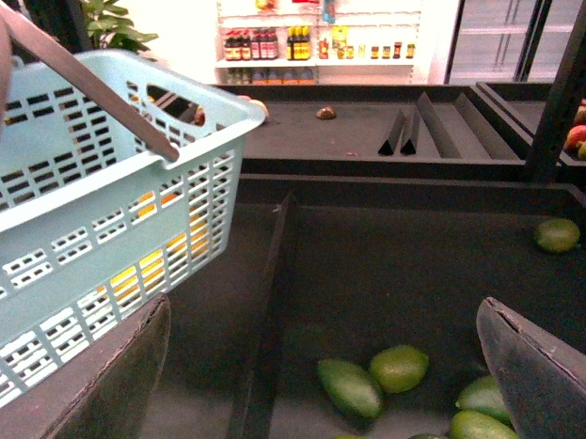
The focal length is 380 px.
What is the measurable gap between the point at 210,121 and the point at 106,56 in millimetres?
134

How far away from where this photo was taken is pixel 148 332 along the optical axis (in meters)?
0.084

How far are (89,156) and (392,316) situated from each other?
51.1 cm

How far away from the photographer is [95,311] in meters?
0.311

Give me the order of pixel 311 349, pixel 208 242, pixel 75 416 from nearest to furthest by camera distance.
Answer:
pixel 75 416 → pixel 208 242 → pixel 311 349

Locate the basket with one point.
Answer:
[105,211]

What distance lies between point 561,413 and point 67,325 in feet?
1.068

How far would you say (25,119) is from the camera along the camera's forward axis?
41.5 centimetres

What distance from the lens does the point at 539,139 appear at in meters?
0.814

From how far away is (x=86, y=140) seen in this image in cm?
45.1

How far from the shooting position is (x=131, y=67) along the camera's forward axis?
0.400m

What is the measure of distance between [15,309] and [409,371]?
0.442 metres

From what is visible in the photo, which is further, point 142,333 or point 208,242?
point 208,242

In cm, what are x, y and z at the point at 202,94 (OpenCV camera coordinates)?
(-9.1, -12.5, 37.7)

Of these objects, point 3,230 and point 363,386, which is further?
point 363,386

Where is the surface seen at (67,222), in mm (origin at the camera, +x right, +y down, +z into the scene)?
(-145, 2, 239)

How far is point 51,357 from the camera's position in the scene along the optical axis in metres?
0.293

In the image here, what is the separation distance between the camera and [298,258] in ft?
2.484
